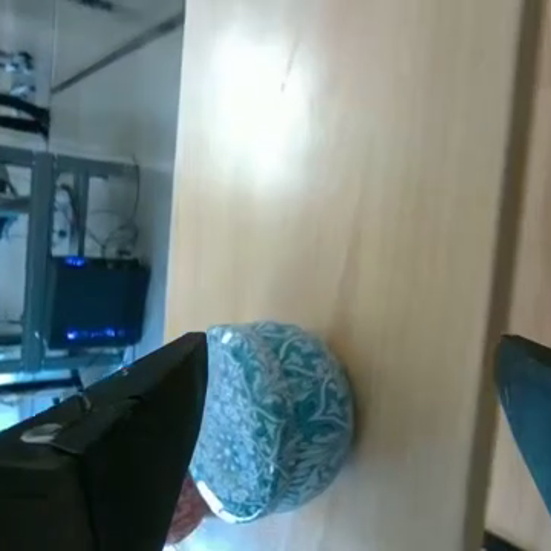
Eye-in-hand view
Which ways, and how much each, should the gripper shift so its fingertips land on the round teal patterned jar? 0.8 in to the left, 1.0 in down, 0.7 in forward
